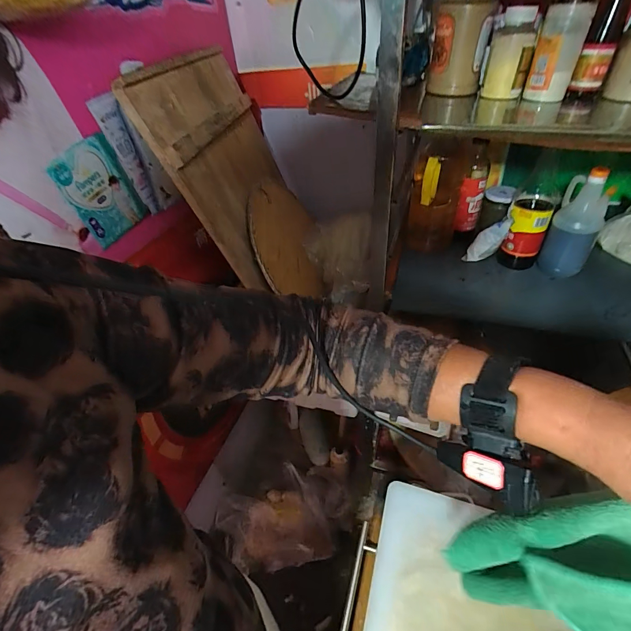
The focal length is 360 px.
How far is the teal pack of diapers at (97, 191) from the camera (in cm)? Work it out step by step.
Endpoints: (69, 146), (128, 231)
Actual size ≈ 20.3 cm
Size in pixels = √((128 - 69)² + (231 - 146)²) = 103 px
Distance = focal length · actual size / size in pixels = 360 · 20.3 / 103 = 71.0 cm
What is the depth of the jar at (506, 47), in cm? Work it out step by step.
Endpoints: (523, 5), (496, 99)
Actual size ≈ 17.5 cm
Size in pixels = √((523 - 496)² + (99 - 5)²) = 98 px
Distance = focal length · actual size / size in pixels = 360 · 17.5 / 98 = 64.3 cm
